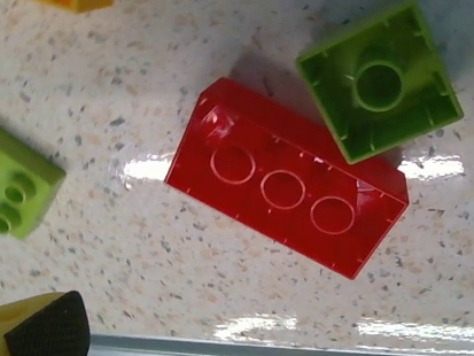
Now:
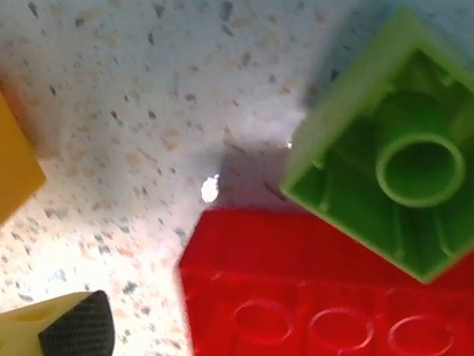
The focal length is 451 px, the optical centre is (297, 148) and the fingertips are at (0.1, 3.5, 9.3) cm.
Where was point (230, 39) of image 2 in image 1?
out of view
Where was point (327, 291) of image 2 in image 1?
[288, 153]
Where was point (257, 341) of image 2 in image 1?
[220, 178]
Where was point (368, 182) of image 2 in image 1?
[340, 92]
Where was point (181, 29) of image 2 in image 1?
out of view
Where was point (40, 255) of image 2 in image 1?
[62, 66]
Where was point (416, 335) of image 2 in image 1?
[328, 212]
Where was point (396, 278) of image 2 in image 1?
[334, 157]
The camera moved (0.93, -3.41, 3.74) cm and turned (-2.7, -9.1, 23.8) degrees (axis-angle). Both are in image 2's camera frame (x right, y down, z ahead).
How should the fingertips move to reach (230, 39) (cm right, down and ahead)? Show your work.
In image 1: out of view, so can't triangulate
Depth ≈ 8.4 cm
Right of the camera = (x − centre x) × depth ÷ focal length = (230 − 297) × 8.4 ÷ 451 = -1.2 cm
Down from the camera = (y − centre y) × depth ÷ focal length = (39 − 148) × 8.4 ÷ 451 = -2.0 cm
Offset = (right, down, depth) − fingertips = (-1.2, -2.0, 8.4) − (0.1, 3.5, 9.3) = (-1.3, -5.5, -0.9) cm
Between the fingers? no
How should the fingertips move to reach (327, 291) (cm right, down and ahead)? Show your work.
In image 1: (288, 153)
Lens distortion: small
With the camera's turn undone = (288, 153) rotated by (2.7, 9.1, -23.8) degrees = (356, 121)
Disparity in y = 121 − 291 = -170 px
Pixels from centre = 121 − 148 = -27 px
Depth = (focal length × move down − pixels from centre × move ahead) ÷ disparity = (451 × (-3.41) − (-27) × 3.74) ÷ (-170) = (-1537.91 − (-100.98)) ÷ (-170) = -1436.93 ÷ (-170) = 8.5 cm
Right of the camera = (x − centre x) × depth ÷ focal length = (327 − 297) × 8.5 ÷ 451 = 0.6 cm
Down from the camera = (y − centre y) × depth ÷ focal length = (291 − 148) × 8.5 ÷ 451 = 2.7 cm
Offset = (right, down, depth) − fingertips = (0.6, 2.7, 8.5) − (0.1, 3.5, 9.3) = (0.5, -0.8, -0.8) cm
Between the fingers? maybe
